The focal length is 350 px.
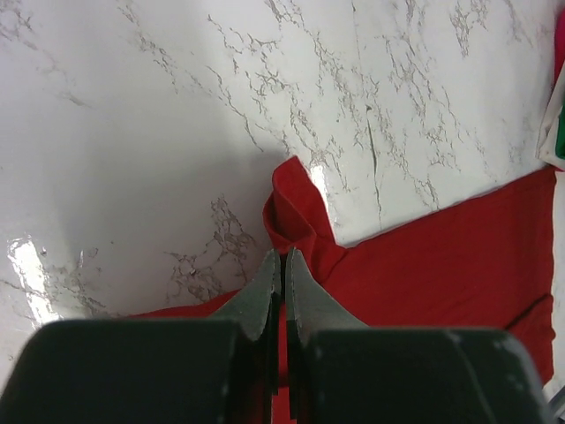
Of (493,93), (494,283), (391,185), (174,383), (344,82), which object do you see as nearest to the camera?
(174,383)

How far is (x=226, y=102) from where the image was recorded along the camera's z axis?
0.244 metres

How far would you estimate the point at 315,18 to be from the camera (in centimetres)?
27.3

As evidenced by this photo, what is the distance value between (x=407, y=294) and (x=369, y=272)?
0.065 meters

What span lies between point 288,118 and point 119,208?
139mm

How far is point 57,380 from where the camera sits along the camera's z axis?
31 mm

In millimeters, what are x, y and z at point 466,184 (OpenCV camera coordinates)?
(206, -34, 395)

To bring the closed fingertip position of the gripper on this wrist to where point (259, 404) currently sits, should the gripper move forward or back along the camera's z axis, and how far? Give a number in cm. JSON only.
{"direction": "back", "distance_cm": 8.7}

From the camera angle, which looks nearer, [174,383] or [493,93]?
[174,383]

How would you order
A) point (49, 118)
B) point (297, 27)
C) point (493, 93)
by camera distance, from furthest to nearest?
1. point (493, 93)
2. point (297, 27)
3. point (49, 118)

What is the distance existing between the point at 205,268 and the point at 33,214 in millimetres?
109

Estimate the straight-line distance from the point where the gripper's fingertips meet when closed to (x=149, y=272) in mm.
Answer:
123

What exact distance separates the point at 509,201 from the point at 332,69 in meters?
0.311

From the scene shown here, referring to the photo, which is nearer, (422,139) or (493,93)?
(422,139)

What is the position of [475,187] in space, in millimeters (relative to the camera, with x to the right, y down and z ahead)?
(222, -30, 405)

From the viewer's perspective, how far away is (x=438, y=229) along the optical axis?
0.373 meters

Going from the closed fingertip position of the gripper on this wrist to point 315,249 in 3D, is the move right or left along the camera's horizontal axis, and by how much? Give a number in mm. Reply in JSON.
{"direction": "right", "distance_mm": 25}

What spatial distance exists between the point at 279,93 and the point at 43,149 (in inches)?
6.29

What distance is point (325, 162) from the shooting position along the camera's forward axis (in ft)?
0.960

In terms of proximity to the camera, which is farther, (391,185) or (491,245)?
(491,245)

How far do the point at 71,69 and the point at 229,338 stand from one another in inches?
8.67

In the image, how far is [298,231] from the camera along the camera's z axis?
21.6cm

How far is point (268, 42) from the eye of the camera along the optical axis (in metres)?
0.256

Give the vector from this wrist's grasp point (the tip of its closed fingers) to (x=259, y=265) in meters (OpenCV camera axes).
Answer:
(-0.020, 0.022, 0.122)

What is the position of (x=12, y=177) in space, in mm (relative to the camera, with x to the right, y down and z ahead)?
(-151, -20, 188)

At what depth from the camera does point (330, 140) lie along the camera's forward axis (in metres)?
0.293

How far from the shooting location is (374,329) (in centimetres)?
3.3
